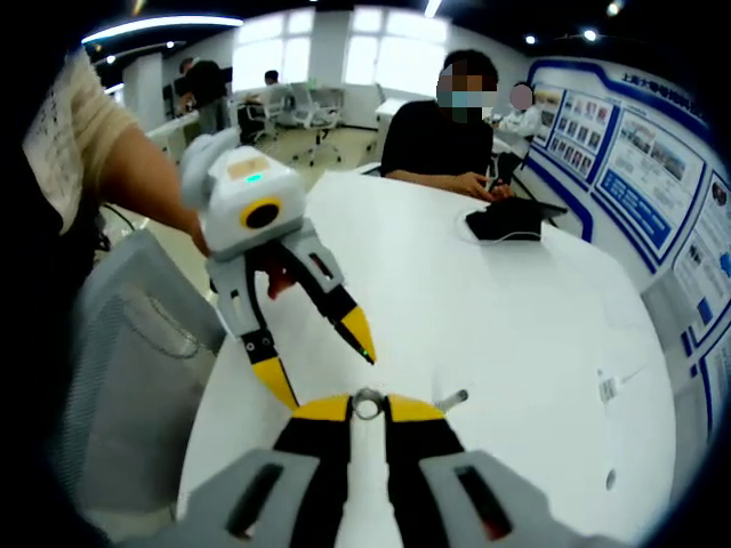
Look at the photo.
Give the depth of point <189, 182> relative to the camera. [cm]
10.1 centimeters
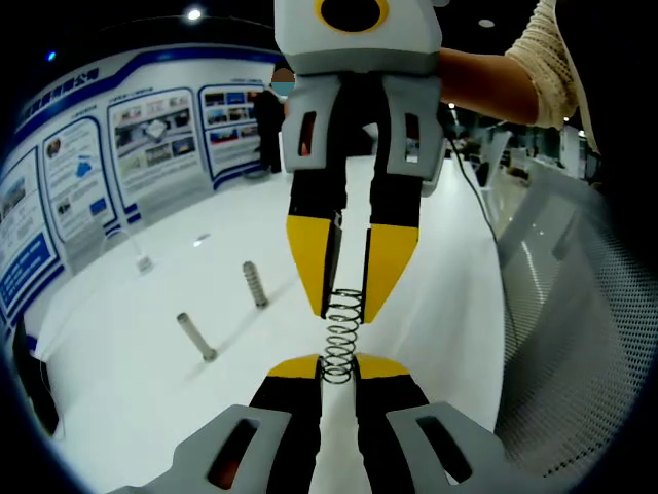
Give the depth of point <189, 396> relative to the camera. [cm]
13.4 centimeters
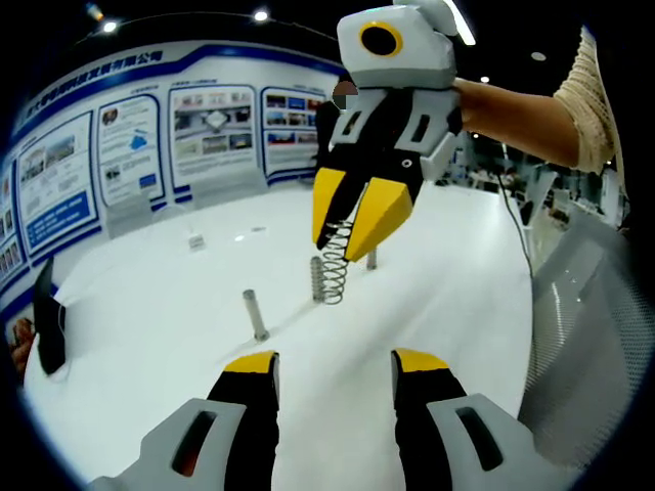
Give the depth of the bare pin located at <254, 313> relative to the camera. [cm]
19.1 centimeters
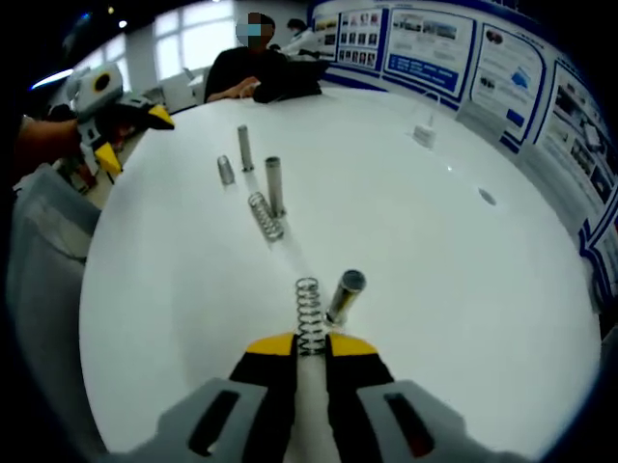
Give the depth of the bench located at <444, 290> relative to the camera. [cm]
14.4 centimeters
